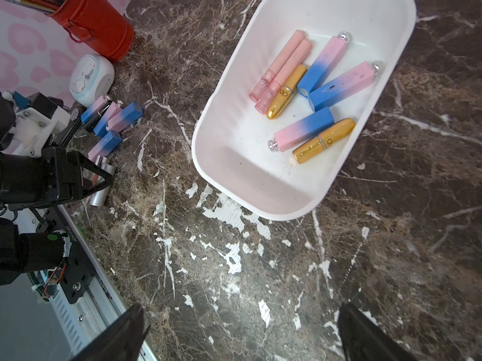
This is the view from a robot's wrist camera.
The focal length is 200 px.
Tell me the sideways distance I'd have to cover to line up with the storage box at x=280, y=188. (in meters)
0.049 m to the right

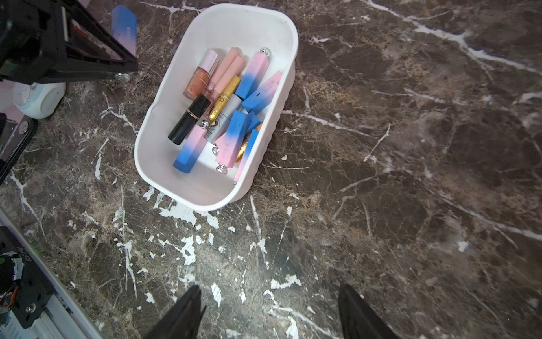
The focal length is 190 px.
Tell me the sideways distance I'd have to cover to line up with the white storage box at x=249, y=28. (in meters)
0.030 m to the left

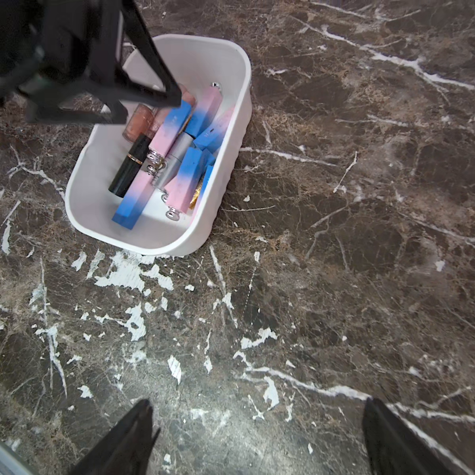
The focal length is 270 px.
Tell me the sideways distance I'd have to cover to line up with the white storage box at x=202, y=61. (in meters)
0.072 m to the left

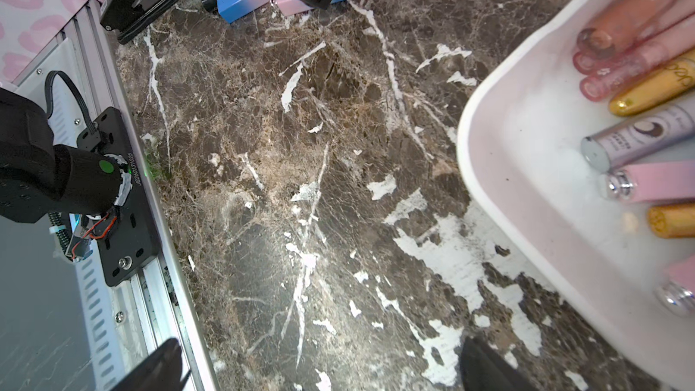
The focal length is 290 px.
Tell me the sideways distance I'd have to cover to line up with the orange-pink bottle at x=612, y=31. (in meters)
0.173 m to the right

